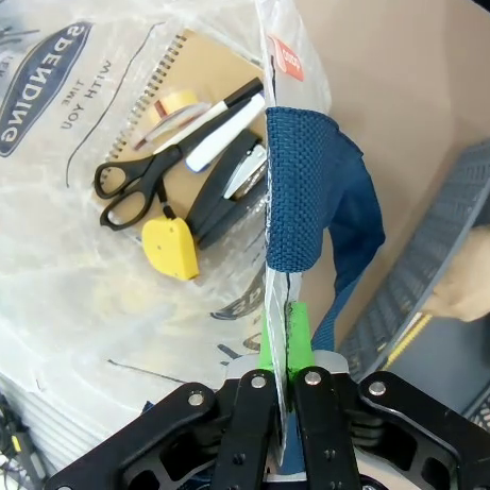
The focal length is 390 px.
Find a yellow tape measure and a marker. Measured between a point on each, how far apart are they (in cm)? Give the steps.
Yellow tape measure: at (172, 248), depth ≈ 35.3 cm
Marker: at (224, 128), depth ≈ 33.9 cm
Gap across the image ≈ 12.0 cm
Depth gap = 35.3 − 33.9 = 1.4 cm
Total distance = √(gap across the image² + depth gap²) = √(12.0² + 1.4²) = 12.1 cm
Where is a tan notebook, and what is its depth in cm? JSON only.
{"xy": [190, 73], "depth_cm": 36.9}
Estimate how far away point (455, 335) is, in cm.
37.3
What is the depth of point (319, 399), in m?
0.094
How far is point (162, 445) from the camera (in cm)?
8.5
